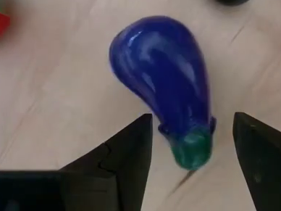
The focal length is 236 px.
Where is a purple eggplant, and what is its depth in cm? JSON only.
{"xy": [164, 74], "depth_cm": 9.5}
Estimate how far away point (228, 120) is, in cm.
12.6
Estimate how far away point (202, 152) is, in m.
0.096
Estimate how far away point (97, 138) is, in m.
0.128
